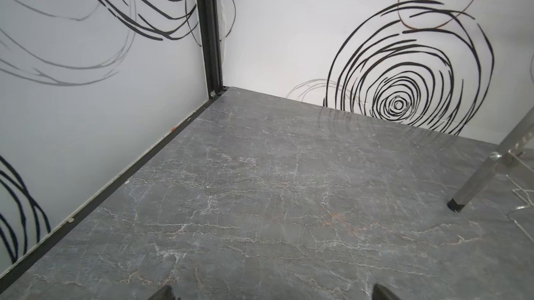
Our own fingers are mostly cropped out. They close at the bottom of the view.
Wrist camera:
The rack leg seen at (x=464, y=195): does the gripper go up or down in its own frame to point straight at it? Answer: down
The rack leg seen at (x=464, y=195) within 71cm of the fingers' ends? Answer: yep
